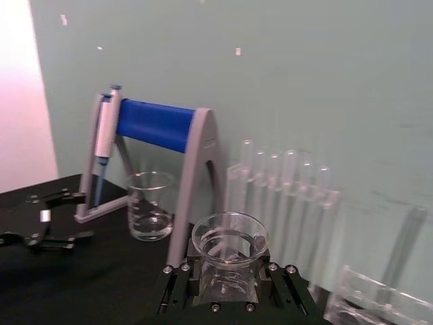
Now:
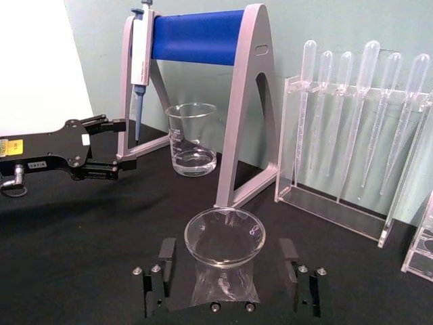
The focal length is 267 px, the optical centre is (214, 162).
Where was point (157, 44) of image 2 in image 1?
[122, 122]
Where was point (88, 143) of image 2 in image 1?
[47, 219]
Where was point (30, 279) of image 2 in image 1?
out of view
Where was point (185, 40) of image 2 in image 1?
[146, 125]
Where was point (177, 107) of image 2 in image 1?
[138, 175]
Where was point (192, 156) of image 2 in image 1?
[149, 219]
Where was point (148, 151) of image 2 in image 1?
[107, 212]
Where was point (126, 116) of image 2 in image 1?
[88, 181]
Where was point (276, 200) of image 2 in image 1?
hidden
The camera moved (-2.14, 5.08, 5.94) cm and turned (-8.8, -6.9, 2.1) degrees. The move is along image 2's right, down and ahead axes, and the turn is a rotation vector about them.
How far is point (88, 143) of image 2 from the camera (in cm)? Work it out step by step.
Same point in image 1: (47, 219)
Lens distortion: small
With the camera's turn undone = (47, 219) rotated by (8.8, 6.9, -2.1) degrees = (93, 180)
Shift in y = 180 − 143 = 37 px
Pixels from centre = 180 − 162 = 18 px
Depth = (focal length × move down − pixels from centre × move ahead) / shift = (267 × 5.08 − 18 × 5.94) / 37 = (1356.36 − 106.92) / 37 = 1249.44 / 37 = 33.8 cm
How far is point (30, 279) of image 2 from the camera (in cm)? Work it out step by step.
Same point in image 1: out of view, so can't triangulate
Estimated depth ≈ 30.1 cm
